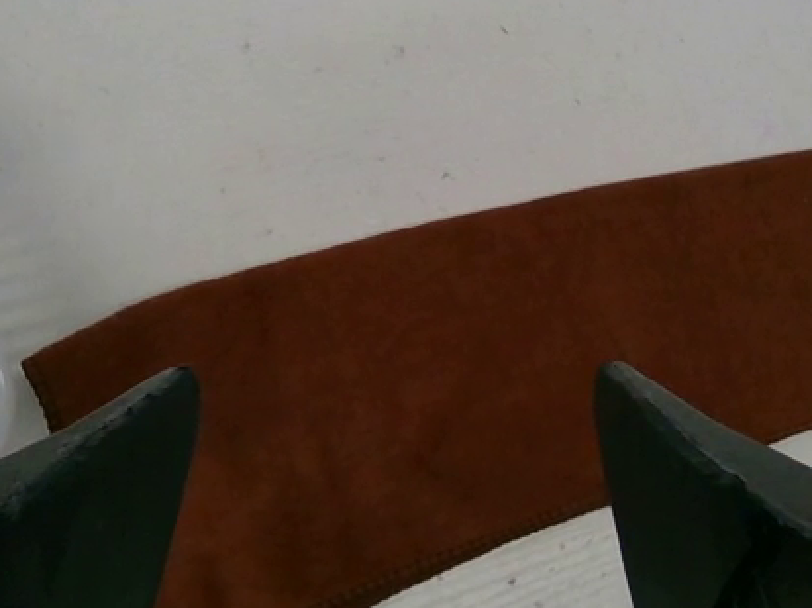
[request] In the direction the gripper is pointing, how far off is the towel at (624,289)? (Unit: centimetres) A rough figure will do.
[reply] 15 cm
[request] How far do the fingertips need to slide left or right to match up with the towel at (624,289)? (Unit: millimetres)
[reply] right by 99 mm
